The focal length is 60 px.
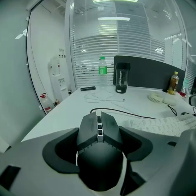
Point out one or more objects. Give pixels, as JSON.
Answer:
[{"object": "black wired computer mouse", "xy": [100, 158]}]

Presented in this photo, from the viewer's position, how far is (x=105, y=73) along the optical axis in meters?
0.412

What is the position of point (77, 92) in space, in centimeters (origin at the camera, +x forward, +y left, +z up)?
(43.2, 14.5, 3.6)

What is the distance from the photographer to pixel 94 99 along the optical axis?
1.104ft

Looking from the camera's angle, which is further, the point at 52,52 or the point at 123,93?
the point at 52,52

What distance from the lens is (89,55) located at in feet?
1.543

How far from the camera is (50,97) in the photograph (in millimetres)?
1419

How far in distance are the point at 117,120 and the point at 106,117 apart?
115mm

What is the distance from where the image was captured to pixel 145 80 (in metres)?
0.422

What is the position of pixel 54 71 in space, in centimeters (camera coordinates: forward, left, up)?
(135.5, 115.3, 71.3)

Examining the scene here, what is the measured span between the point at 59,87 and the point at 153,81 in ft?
5.995

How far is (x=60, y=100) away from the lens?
5.335ft

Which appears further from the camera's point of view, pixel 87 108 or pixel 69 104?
pixel 69 104

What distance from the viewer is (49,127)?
17.3 centimetres

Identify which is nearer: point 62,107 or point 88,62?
point 62,107

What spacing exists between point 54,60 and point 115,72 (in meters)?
1.721

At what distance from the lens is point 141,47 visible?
364 mm

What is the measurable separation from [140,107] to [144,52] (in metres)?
0.496
